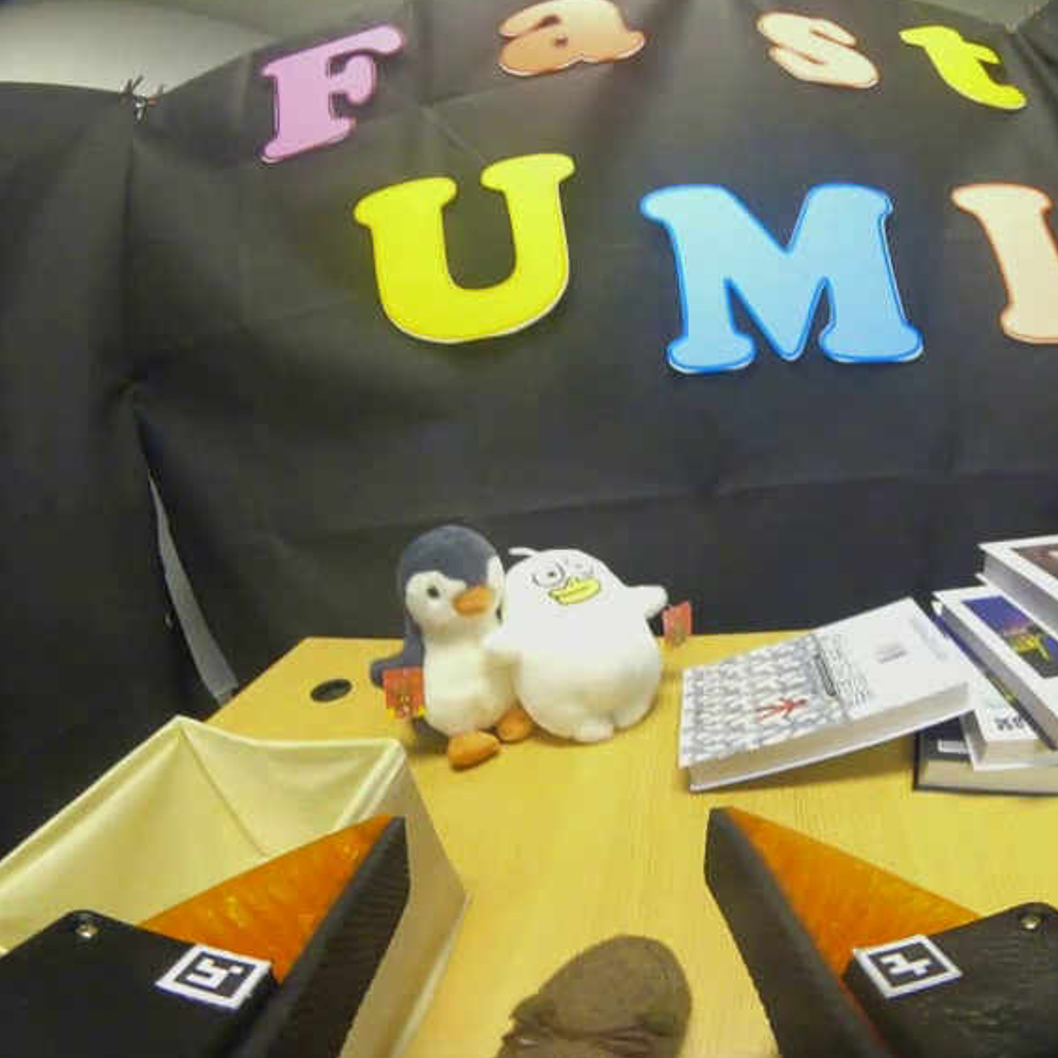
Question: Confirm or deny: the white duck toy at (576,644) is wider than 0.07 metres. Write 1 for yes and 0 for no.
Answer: 1

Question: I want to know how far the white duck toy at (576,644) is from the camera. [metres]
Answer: 0.545 metres

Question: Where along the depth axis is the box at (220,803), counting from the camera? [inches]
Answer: 14.5 inches

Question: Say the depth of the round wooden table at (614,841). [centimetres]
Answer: 43.5 centimetres

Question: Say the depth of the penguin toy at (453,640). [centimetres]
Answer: 55.5 centimetres

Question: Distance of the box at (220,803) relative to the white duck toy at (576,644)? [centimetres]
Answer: 33.6 centimetres

